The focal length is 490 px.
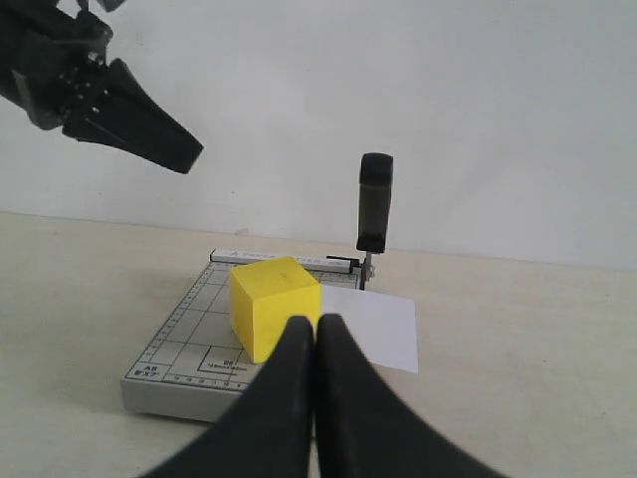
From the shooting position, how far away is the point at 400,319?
0.471 m

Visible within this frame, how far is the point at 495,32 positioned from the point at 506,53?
28mm

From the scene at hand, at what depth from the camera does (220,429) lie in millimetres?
71

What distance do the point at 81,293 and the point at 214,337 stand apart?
22.9cm

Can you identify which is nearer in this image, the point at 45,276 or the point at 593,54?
the point at 593,54

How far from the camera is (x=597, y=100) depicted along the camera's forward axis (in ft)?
1.930

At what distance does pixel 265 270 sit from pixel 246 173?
0.299 m

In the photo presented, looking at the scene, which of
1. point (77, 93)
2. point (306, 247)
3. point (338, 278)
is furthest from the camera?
point (306, 247)

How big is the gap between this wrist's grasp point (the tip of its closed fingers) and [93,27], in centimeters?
27.3

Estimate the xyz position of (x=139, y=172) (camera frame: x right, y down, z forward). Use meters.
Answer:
(-0.263, -0.068, 0.731)

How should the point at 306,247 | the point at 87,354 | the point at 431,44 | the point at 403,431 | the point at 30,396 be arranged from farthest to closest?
the point at 306,247, the point at 431,44, the point at 87,354, the point at 30,396, the point at 403,431

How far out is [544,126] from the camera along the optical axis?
60.9cm

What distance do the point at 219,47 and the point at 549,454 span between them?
570 mm

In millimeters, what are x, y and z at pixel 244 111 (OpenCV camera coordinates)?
(-99, -146, 668)

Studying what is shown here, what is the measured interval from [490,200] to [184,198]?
43.6 cm

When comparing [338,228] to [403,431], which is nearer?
[403,431]

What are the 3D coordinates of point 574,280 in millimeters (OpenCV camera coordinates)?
(330, 79, 634)

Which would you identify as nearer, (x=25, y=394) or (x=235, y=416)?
(x=235, y=416)

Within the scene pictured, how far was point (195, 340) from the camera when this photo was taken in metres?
0.436

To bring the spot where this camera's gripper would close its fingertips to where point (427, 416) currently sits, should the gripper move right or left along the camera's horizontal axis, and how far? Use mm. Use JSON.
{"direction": "right", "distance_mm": 92}

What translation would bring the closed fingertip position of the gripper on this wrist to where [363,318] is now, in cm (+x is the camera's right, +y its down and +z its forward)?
(4.5, 6.4, 35.2)

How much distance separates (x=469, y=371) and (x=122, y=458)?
0.303 m

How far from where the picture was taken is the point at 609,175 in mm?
618

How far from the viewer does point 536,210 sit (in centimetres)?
65.1

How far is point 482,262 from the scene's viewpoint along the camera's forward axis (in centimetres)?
67.6

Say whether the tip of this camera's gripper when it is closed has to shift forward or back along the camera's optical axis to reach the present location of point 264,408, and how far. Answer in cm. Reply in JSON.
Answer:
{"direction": "back", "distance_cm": 4.3}

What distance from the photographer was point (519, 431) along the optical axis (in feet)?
1.301
